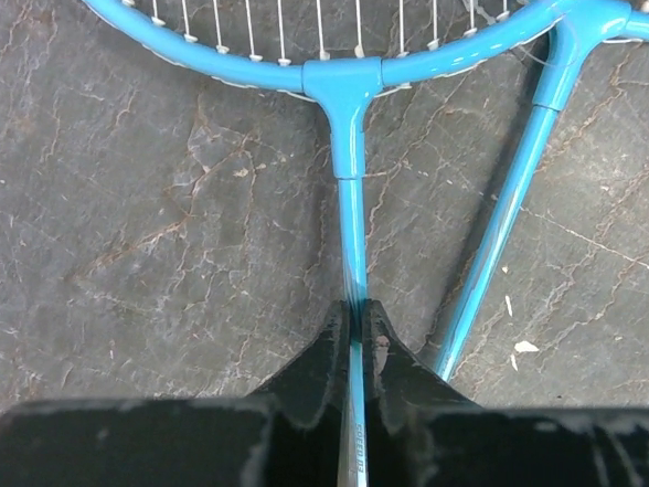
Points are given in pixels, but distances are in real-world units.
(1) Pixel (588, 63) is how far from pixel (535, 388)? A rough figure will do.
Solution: Around 11 cm
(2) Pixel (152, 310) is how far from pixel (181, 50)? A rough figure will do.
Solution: Around 9 cm
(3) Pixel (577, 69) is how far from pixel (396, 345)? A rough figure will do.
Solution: Around 9 cm
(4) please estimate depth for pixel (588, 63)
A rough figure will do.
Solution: Around 13 cm
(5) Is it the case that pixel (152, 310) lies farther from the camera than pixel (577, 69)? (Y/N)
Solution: Y
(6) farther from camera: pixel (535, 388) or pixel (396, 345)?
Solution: Pixel (535, 388)
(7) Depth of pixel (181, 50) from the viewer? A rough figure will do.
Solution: Around 14 cm
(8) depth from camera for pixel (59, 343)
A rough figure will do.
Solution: Around 19 cm
